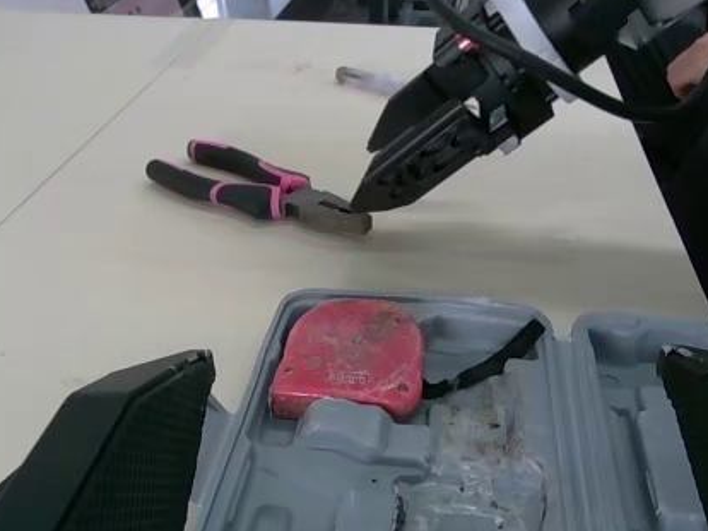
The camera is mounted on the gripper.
Operator: Checking: how far is the point at (342, 304) from my camera right now?
Robot: 294 millimetres.
Operator: Estimate depth: the point at (171, 117).
Robot: 533 millimetres.
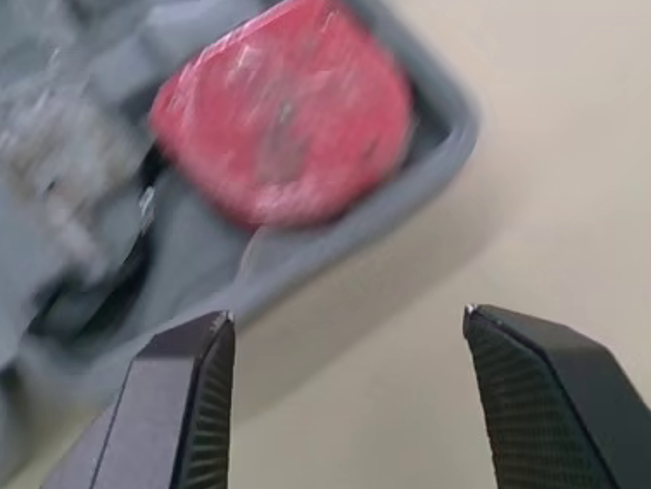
Operator: Checking: how far is the point at (116, 57) from my camera right now?
Robot: 188 millimetres.
Operator: Estimate depth: the point at (244, 92).
Robot: 174 millimetres.
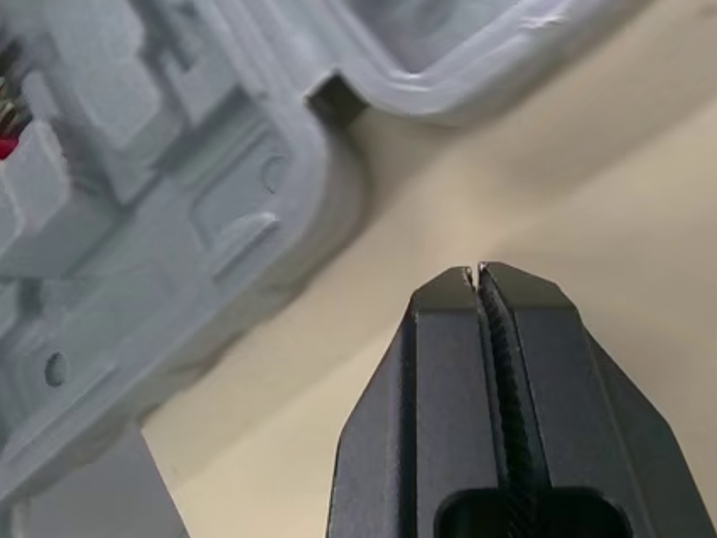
Operator: Checking: how far is the point at (68, 363) from my camera right now?
Robot: 148 millimetres.
Operator: Estimate depth: the point at (341, 361).
Robot: 126 millimetres.
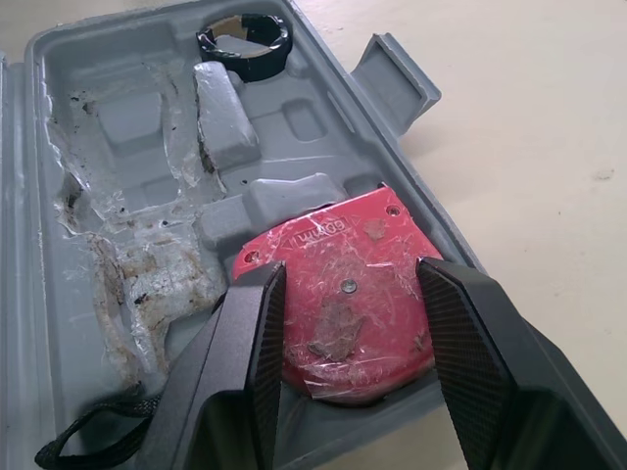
Operator: Checking: how far is the point at (242, 20) from my camera right now?
Robot: 193 millimetres.
Operator: Estimate depth: the point at (98, 115).
Robot: 168 millimetres.
